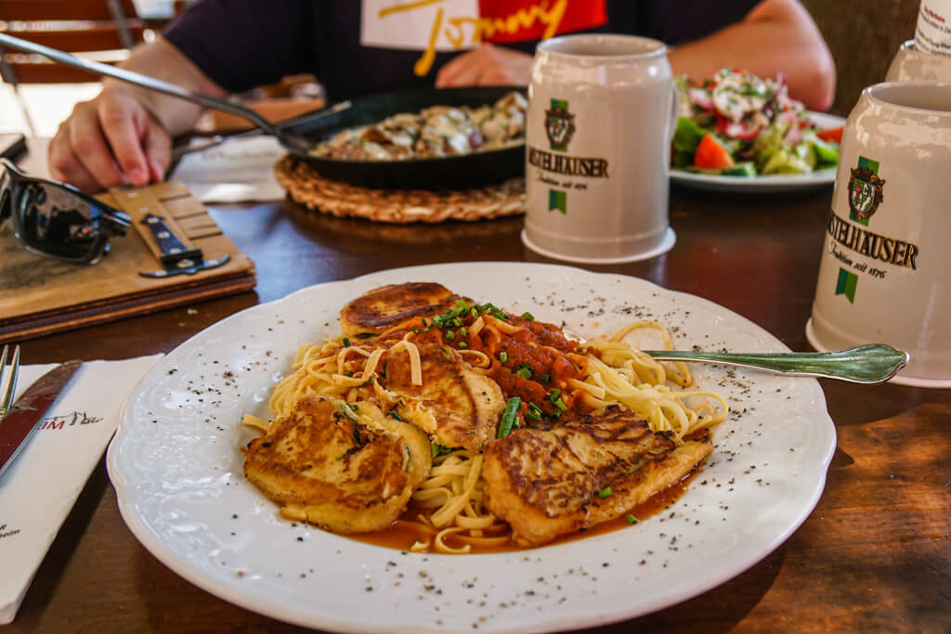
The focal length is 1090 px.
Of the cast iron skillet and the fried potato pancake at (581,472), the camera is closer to the fried potato pancake.
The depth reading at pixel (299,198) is 846 millimeters.
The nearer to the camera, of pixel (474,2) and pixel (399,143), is pixel (399,143).
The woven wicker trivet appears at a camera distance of 828 millimeters.
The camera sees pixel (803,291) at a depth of 676 millimeters.
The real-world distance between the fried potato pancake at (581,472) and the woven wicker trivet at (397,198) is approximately 401 millimeters.
